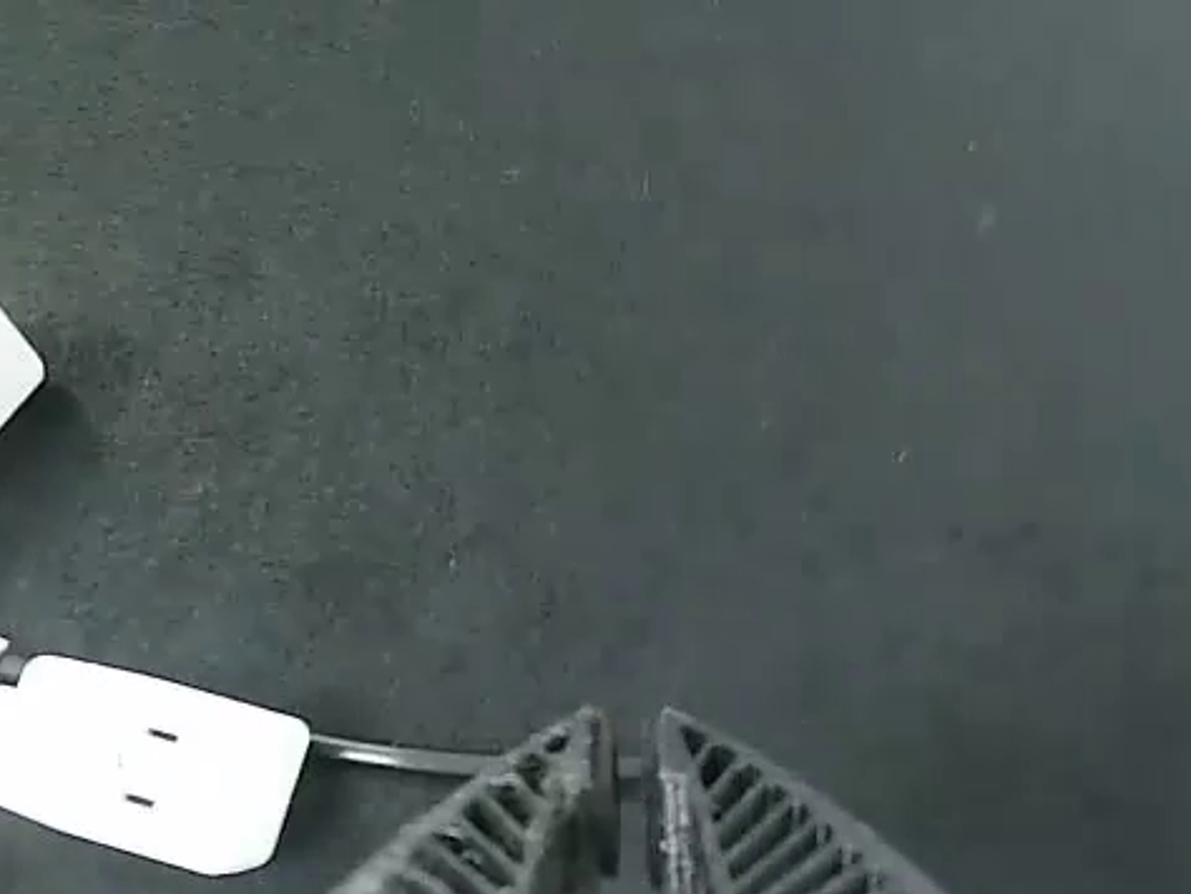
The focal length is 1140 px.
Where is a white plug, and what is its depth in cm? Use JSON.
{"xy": [164, 772], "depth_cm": 19.9}
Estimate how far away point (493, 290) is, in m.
0.277
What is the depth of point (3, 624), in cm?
22.7
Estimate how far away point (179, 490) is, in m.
0.244
